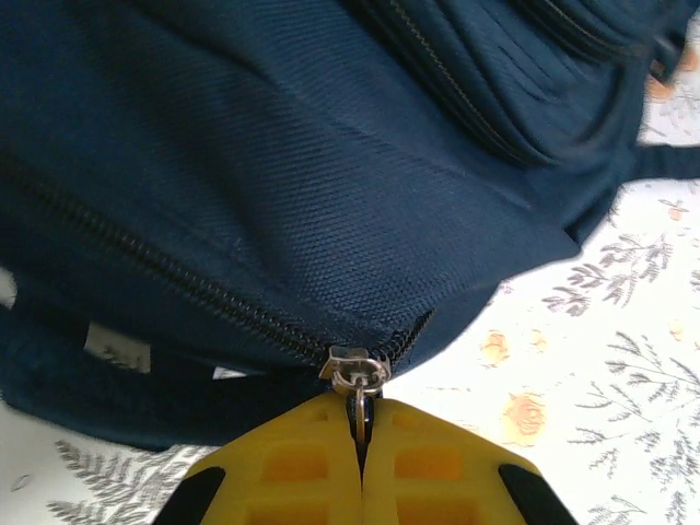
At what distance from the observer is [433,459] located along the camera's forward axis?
71mm

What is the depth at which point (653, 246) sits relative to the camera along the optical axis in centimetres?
26.3

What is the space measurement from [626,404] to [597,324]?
1.79 inches

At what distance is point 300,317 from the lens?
101 mm

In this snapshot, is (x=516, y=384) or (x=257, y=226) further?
(x=516, y=384)

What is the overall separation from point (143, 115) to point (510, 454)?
0.101 m

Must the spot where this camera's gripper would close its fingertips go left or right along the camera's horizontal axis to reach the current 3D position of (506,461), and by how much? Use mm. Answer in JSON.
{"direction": "right", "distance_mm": 21}

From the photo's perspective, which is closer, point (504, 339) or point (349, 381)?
point (349, 381)

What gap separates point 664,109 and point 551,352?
0.200 metres

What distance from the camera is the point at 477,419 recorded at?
208 millimetres

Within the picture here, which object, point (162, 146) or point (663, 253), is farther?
point (663, 253)

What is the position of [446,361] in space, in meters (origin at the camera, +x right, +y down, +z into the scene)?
(0.046, 0.048, 0.210)

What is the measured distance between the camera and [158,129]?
0.096m

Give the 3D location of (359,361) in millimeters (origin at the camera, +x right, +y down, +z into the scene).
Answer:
(1, 21, 93)

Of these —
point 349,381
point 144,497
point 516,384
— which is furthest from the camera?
point 516,384

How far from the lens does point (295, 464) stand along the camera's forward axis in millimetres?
72

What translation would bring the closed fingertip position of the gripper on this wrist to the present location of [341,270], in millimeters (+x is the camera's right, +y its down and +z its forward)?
(-5, -33, 7)

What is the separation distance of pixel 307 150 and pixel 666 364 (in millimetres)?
258

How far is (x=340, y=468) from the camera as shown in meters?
0.064

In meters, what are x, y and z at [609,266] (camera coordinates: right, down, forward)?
(0.151, 0.002, 0.250)

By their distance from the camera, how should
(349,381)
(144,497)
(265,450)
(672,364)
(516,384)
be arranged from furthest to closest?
1. (672,364)
2. (516,384)
3. (144,497)
4. (349,381)
5. (265,450)

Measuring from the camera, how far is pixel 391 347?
10.6 cm

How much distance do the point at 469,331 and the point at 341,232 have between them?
0.453ft

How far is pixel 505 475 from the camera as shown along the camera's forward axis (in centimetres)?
6.0

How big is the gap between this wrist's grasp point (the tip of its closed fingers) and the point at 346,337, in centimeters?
2.0

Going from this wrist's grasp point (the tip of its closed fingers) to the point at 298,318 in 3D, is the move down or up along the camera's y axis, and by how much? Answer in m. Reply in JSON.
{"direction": "up", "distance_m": 0.021}

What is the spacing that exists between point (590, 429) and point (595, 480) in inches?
0.99
